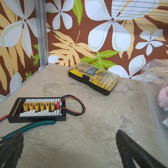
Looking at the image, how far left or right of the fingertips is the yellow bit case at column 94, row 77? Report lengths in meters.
right 0.09

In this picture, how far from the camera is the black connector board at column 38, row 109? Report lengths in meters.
0.25

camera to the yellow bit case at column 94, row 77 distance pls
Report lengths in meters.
0.35

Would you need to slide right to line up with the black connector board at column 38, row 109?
No

